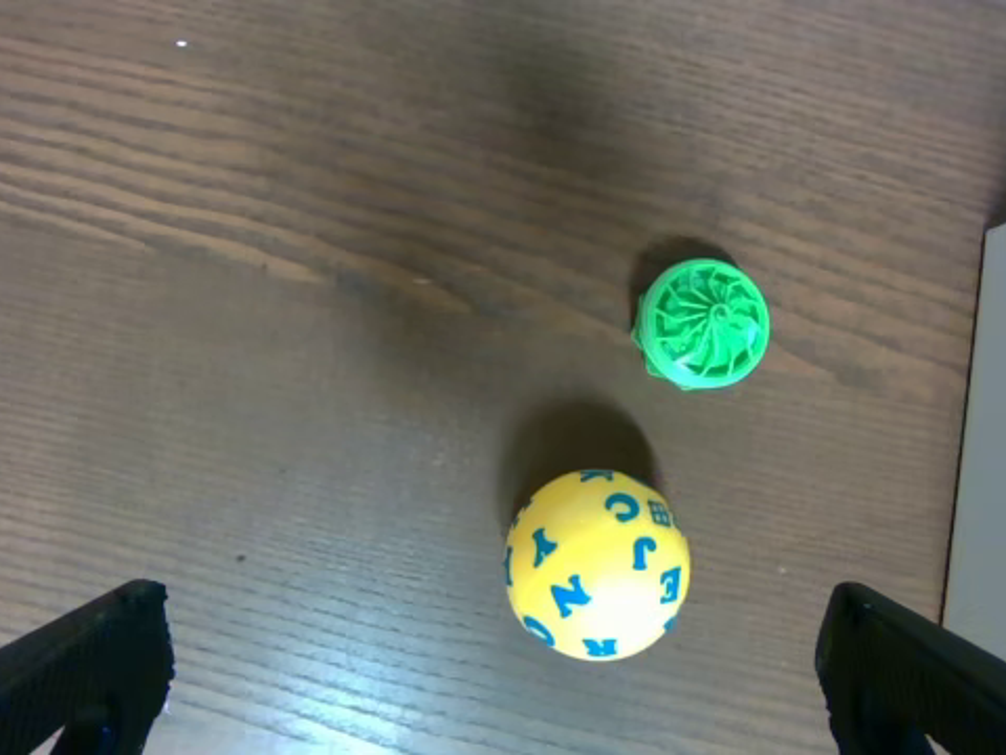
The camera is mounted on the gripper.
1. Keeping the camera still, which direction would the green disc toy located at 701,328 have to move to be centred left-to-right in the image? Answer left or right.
Left
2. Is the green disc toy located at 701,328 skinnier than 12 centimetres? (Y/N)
Y
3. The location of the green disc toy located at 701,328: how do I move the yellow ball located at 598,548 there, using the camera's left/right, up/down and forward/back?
Right: 4.7 centimetres, up: 7.4 centimetres, forward: 4.6 centimetres
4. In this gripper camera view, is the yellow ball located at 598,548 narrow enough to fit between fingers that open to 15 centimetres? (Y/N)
Y
